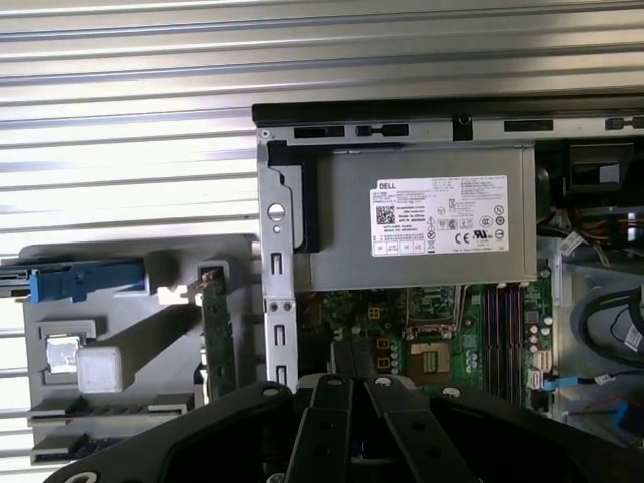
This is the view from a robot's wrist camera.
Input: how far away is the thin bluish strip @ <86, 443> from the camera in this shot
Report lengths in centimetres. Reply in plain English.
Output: The distance between the lens and the thin bluish strip @ <86, 443> is 37.8 cm.
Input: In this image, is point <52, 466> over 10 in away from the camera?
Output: Yes
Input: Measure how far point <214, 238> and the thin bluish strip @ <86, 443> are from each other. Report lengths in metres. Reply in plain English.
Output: The direct distance between point <214, 238> and the thin bluish strip @ <86, 443> works out to 0.233 m.
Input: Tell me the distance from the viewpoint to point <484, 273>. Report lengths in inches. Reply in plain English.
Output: The range from the camera to point <484, 273> is 8.9 in.
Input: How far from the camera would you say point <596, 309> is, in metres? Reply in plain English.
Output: Point <596, 309> sits 0.380 m from the camera.
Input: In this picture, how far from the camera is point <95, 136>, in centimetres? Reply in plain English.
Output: Point <95, 136> sits 37.3 cm from the camera.
